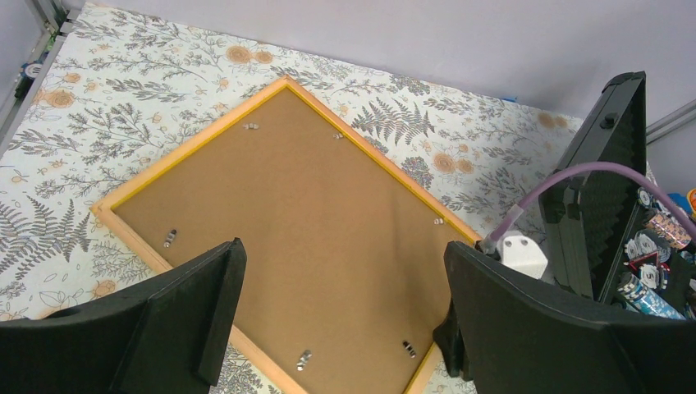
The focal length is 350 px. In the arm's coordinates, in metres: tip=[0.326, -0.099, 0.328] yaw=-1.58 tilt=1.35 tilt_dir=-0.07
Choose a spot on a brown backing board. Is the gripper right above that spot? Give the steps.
Brown backing board: at (281, 186)
Where the gripper would land: (275, 329)
Gap right in the image ≈ -0.010 m
Gap up in the image ≈ 0.187 m
Image right, in the arm's axes = (cos(yaw), sin(yaw)) = (cos(-1.58), sin(-1.58)) = (-0.009, -1.000)
Image up, in the arm's axes = (-sin(yaw), cos(yaw)) = (1.000, -0.009)
Move = gap right · image right + gap up · image up = -0.010 · (-0.009, -1.000) + 0.187 · (1.000, -0.009) = (0.187, 0.008) m
Target = tip + move = (0.326, -0.099) + (0.187, 0.008) = (0.513, -0.091) m
Distance to move = √(0.187² + 0.008²) = 0.187 m
Lined up (within 0.02 m)? 0.187 ≥ 0.02, so no
